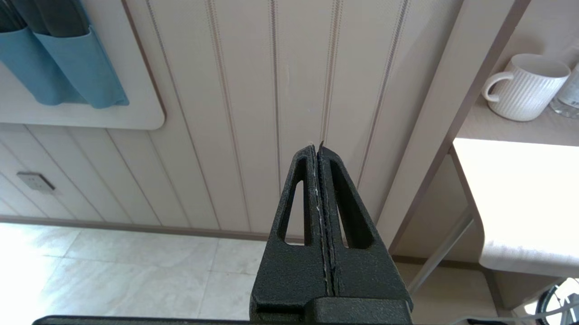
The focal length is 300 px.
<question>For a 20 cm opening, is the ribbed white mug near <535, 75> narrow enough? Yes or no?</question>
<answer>Yes</answer>
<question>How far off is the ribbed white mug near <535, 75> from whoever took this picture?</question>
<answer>That's 18.2 in.</answer>
